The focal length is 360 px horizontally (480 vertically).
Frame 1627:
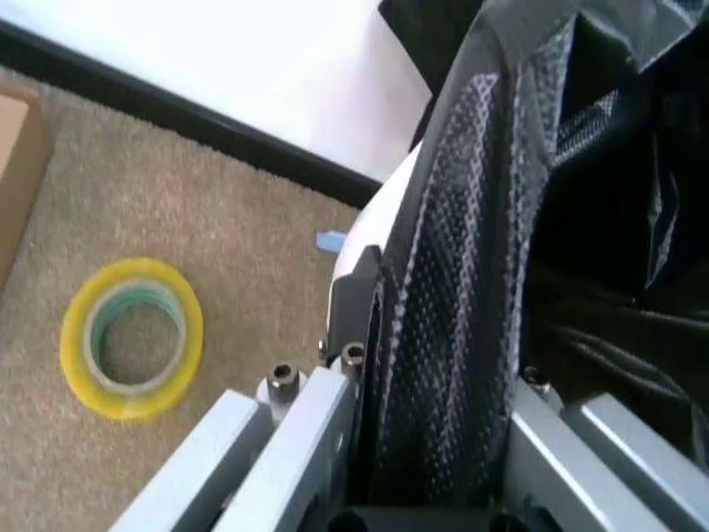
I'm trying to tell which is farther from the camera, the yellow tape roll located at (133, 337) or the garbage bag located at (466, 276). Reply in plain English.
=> Looks like the yellow tape roll.
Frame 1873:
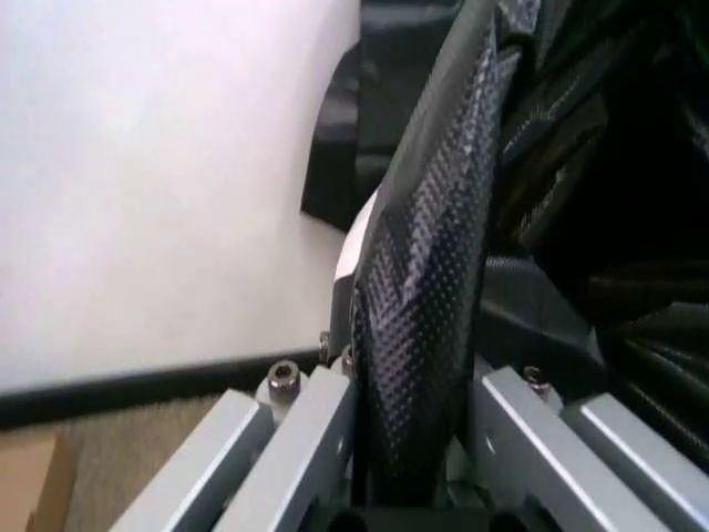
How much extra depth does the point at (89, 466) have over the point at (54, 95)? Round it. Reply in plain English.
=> Something like 13 centimeters.
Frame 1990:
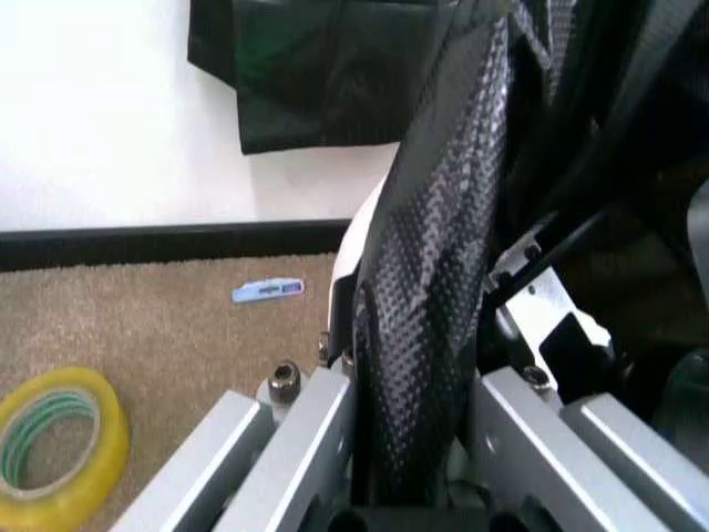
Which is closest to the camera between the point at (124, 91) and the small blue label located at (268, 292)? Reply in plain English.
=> I'd say the point at (124, 91).
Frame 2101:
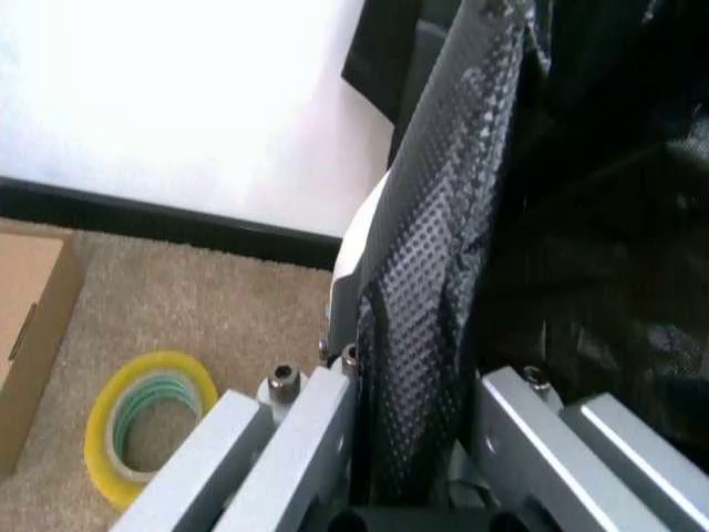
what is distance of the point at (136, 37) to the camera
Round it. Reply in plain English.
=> It's roughly 35 centimeters from the lens.
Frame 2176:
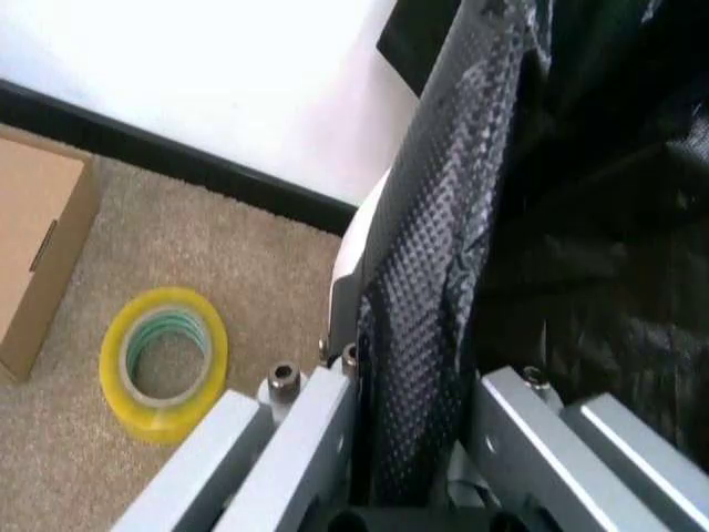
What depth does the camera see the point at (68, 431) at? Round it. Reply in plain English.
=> About 35 centimeters.
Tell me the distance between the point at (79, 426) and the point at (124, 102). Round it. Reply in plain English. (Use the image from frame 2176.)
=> Somewhere around 29 centimeters.
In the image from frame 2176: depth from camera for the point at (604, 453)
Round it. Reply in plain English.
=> It's roughly 7 centimeters from the lens.
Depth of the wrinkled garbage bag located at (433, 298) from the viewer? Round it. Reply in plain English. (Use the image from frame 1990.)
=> Estimated at 8 centimeters.
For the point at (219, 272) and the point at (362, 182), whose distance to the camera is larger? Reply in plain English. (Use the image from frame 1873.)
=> Probably the point at (219, 272).
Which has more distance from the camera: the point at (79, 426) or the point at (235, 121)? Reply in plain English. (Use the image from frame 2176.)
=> The more distant is the point at (235, 121).
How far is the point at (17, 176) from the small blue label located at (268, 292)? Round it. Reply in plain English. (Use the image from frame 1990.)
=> Somewhere around 32 centimeters.
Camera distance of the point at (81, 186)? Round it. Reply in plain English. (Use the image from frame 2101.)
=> Estimated at 46 centimeters.
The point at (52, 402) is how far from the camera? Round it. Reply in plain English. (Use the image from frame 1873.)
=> Roughly 48 centimeters from the viewpoint.
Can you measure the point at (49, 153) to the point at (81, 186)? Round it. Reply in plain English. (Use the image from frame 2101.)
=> I get 4 centimeters.
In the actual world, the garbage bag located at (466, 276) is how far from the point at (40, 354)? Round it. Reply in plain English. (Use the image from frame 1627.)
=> Around 43 centimeters, point to point.
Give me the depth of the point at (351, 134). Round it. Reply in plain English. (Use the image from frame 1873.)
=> About 38 centimeters.
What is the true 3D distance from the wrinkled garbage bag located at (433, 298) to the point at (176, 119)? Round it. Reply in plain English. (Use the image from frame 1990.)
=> About 44 centimeters apart.
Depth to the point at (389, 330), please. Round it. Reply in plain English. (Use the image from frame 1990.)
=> 8 centimeters.
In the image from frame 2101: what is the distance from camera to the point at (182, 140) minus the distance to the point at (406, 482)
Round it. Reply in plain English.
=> Looks like 34 centimeters.
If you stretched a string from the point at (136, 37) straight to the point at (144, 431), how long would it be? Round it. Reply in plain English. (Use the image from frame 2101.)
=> Close to 31 centimeters.
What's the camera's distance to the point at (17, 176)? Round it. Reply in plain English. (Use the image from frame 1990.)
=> Around 42 centimeters.
